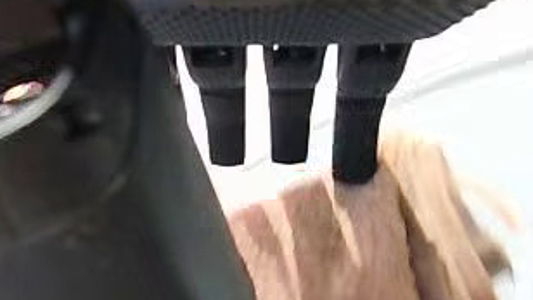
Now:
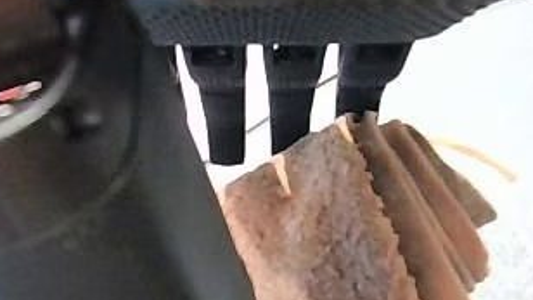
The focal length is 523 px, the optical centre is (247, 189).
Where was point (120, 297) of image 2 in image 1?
on the gripper
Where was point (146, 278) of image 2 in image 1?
on the gripper
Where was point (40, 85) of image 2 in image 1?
on the gripper
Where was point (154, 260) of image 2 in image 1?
on the gripper
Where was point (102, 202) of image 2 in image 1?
on the gripper
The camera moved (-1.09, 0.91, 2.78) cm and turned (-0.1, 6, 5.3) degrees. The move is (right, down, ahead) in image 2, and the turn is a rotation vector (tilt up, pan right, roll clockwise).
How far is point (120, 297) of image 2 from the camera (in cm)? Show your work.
Match in image 1: it moves with the camera, so can't triangulate
Depth by eye ≈ 6.7 cm
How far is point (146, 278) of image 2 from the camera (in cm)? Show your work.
Match in image 1: it moves with the camera, so can't triangulate
Depth by eye ≈ 6.7 cm
